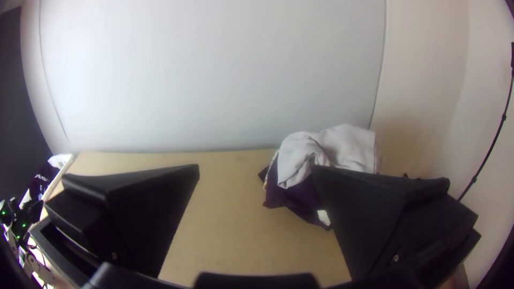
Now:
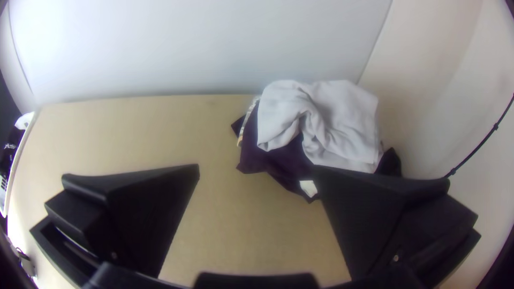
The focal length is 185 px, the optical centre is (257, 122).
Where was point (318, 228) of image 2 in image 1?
[337, 252]
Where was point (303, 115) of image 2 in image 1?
[312, 156]
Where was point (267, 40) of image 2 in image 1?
[283, 99]
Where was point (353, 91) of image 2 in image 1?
[352, 131]
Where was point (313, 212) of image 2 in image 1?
[331, 239]
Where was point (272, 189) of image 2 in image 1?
[294, 222]
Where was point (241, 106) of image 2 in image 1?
[266, 159]
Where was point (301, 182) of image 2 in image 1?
[318, 213]
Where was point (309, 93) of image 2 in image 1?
[317, 140]
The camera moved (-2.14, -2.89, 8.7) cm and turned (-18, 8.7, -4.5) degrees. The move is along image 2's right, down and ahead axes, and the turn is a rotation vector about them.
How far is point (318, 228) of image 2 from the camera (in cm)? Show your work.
Same point in image 1: (337, 252)
Lens distortion: too large to triangulate
Estimated depth ≈ 32.3 cm
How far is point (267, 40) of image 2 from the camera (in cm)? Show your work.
Same point in image 1: (283, 99)
Lens distortion: too large to triangulate
Estimated depth ≈ 54.1 cm
